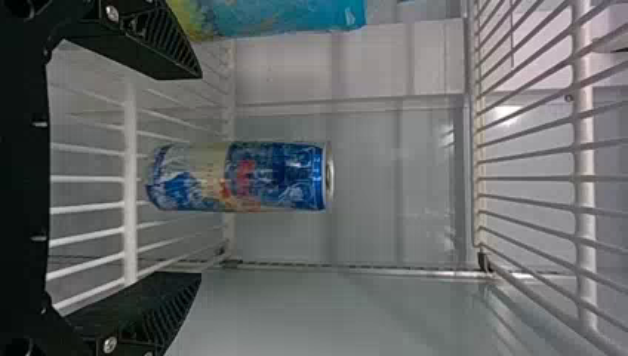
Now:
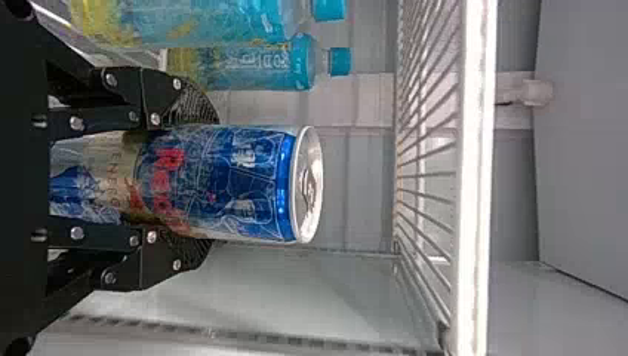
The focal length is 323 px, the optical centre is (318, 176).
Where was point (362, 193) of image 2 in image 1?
[423, 187]
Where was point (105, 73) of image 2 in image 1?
moved
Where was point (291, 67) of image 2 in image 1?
out of view
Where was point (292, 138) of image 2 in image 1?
moved
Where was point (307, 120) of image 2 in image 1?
[343, 90]
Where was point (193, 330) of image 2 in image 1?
out of view
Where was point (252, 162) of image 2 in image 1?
moved
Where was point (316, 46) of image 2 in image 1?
out of view
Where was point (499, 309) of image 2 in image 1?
out of view
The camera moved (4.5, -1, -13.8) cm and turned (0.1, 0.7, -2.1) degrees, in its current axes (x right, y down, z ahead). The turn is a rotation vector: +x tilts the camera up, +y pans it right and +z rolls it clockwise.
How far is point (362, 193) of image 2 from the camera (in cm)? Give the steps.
In image 1: (423, 187)
Lens distortion: small
Corrected for the turn = (423, 187) rotated by (-0.1, -0.7, 2.1) degrees = (418, 191)
Disparity in x = 418 - 362 = 56 px
Pixels from centre = 418 - 318 = 100 px
Depth = (focal length * move right - pixels from centre * move ahead) / disparity = (323 * 4.5 - 100 * (-13.8)) / 56 = (1453.5 - (-1380)) / 56 = 2833.5 / 56 = 50.6 cm
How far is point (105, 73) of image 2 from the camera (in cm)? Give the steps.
In image 1: it moved, so can't triangulate
Depth by eye: about 11.0 cm
